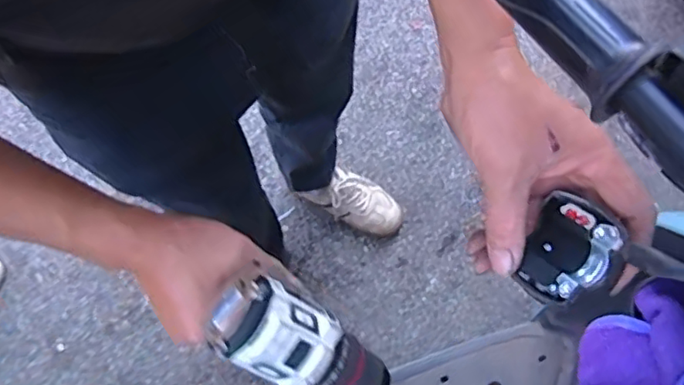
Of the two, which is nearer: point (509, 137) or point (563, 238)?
point (509, 137)

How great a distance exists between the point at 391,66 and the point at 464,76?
1.135 meters

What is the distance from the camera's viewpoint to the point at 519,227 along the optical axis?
0.321 m

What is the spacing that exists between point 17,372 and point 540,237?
4.035ft

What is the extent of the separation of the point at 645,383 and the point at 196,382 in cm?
94.8

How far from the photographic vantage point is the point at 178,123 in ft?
2.181

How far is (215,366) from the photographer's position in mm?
1244

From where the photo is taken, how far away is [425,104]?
1.384 metres

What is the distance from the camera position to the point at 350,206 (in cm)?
126.0

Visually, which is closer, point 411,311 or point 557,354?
point 557,354

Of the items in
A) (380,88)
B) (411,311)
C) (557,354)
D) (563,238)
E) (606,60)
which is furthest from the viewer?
(380,88)

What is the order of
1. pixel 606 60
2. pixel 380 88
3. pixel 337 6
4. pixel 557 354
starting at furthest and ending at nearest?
1. pixel 380 88
2. pixel 557 354
3. pixel 337 6
4. pixel 606 60

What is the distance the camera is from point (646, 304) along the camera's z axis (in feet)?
1.551

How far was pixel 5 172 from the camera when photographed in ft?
1.383

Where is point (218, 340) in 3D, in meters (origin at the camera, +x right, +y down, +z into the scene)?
(-0.076, 0.092, 0.405)

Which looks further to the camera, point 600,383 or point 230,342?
point 600,383

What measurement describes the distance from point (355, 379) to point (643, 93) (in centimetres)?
30.3

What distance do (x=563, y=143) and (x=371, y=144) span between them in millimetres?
1060

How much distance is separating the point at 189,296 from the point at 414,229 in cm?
88.5

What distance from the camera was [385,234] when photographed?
1271 millimetres

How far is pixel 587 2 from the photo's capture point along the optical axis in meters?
0.250

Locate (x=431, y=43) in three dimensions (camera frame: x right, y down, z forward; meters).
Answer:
(0.222, -0.361, 1.421)

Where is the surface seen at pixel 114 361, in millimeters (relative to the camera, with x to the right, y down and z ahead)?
(-434, 322, 1265)
